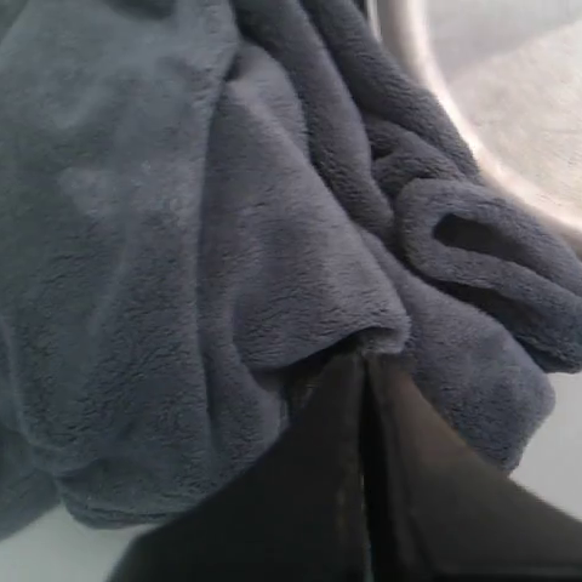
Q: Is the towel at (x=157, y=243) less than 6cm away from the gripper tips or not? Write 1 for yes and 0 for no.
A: 0
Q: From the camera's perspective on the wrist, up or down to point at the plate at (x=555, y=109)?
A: Up
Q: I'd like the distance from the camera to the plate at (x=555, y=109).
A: 27.1cm
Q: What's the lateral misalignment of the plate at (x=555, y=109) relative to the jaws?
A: Right 8.7cm
